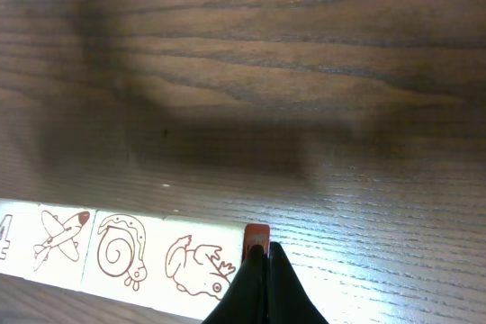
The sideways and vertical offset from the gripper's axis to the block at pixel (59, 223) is 72 mm left and 7 mm up.
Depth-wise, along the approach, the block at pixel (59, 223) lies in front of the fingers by 14 mm.
